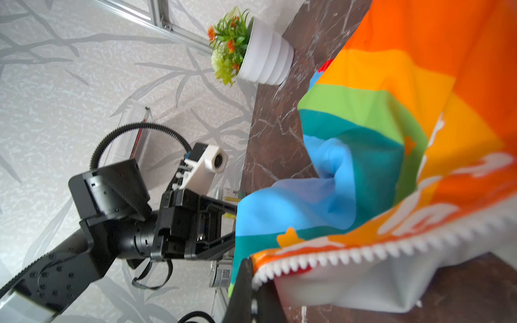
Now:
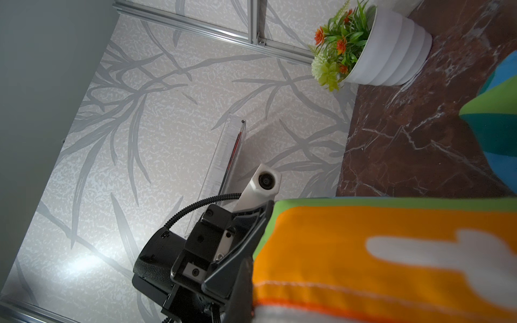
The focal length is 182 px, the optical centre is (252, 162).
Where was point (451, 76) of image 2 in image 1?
[299, 82]
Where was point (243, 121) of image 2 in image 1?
[147, 108]
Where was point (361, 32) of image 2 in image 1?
[243, 37]
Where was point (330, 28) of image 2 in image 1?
[221, 28]
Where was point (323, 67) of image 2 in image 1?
[219, 62]
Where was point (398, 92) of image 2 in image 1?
[277, 90]
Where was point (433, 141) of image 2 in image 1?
[290, 128]
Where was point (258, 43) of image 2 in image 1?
[162, 26]
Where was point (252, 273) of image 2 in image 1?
on the gripper
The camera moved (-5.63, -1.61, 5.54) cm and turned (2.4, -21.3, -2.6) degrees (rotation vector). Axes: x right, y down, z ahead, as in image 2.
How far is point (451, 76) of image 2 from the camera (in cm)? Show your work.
In image 1: (299, 82)
Lens distortion: small
Without the rotation = (299, 82) rotated by (-2.4, 21.3, 2.6) degrees = (386, 81)
Shift in x = 386 - 451 = -65 px
Pixels from centre = 386 - 252 = 134 px
Depth = (focal length · move right - pixels from centre · move ahead) / shift = (182 · (-5.63) - 134 · 5.54) / (-65) = (-1024.66 - 742.36) / (-65) = -1767.02 / (-65) = 27.2 cm
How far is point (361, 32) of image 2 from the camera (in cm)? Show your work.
In image 1: (243, 37)
Lens distortion: small, but non-square pixels can throw off triangulation
Depth by eye ≈ 32.1 cm
